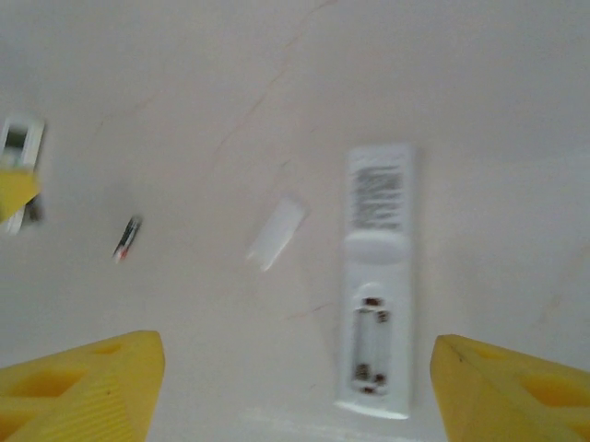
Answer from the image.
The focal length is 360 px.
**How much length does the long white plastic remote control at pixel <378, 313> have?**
17.7 centimeters.

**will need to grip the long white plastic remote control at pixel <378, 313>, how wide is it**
4.3 centimeters.

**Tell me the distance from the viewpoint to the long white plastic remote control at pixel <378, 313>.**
23.4 centimeters.

